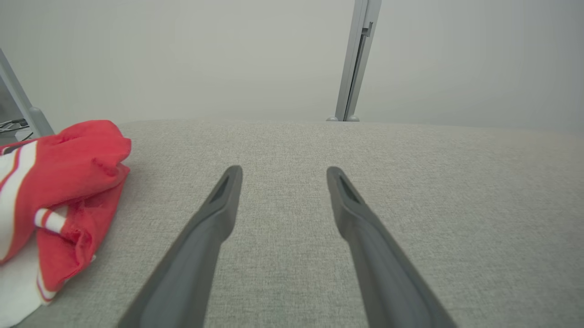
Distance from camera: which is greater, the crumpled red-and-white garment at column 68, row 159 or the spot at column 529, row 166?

the spot at column 529, row 166

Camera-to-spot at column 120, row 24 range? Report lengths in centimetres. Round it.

55 cm

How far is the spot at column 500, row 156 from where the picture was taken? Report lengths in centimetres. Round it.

30 cm

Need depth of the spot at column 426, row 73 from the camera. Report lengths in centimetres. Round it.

63 cm

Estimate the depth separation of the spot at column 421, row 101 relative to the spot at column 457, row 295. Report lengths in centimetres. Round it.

52 cm

